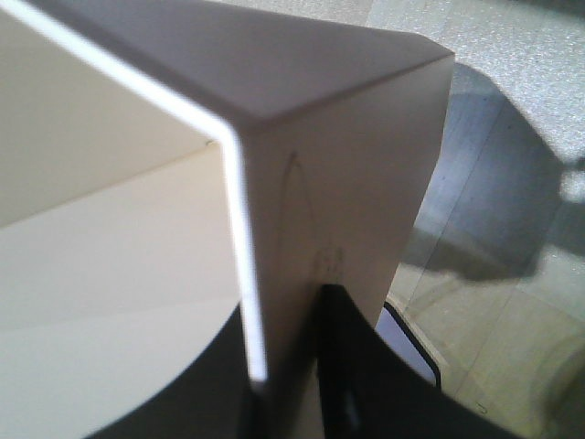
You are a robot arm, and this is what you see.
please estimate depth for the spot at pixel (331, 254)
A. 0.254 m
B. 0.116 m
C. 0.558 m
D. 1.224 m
B
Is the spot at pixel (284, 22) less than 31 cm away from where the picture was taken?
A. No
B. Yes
B
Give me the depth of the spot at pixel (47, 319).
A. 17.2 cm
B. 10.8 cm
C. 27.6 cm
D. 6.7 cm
C
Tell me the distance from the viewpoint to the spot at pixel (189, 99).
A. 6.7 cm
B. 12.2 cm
A
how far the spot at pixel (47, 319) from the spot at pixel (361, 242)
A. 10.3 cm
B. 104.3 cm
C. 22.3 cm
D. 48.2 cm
C
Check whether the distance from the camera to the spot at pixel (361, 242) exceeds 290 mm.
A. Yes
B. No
B
